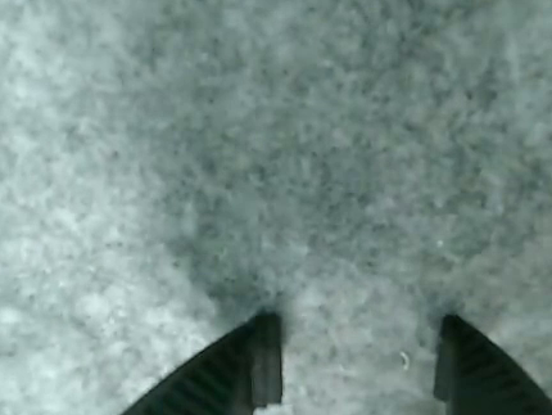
Input: Tell me how far into the scene the surface at column 483, row 391 sits, measured from the camera. Use inches.
Output: 4.0 in
Input: How far from the surface at column 241, row 310 is the surface at column 290, row 197 in inches?
Output: 1.3 in
Input: What's the depth of the surface at column 334, row 4 in this frame in inches?
Output: 4.8 in
Input: whats closer to the camera the surface at column 324, row 380 or the surface at column 537, row 85
Output: the surface at column 537, row 85
